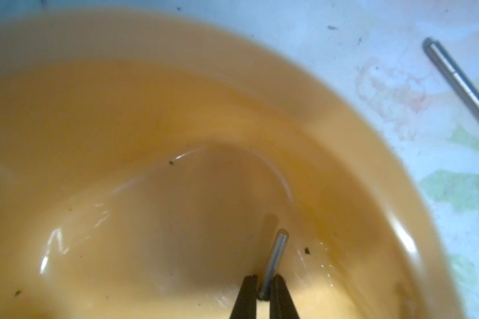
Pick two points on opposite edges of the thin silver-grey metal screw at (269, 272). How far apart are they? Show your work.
Real size ≈ 3.6 cm
Edges: (261, 300), (284, 229)
Apparent size = √((284 − 261)² + (300 − 229)²) = 75 px
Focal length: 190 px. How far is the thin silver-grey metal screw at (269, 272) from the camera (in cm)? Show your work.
Distance = focal length × real size ÷ apparent size = 190 × 3.6 ÷ 75 = 9.1 cm
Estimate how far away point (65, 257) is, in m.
0.093
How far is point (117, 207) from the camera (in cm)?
9.1
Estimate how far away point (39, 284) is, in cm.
9.2
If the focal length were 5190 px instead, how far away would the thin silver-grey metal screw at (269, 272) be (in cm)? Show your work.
Distance = focal length × real size ÷ apparent size = 5190 × 3.6 ÷ 75 = 249.1 cm
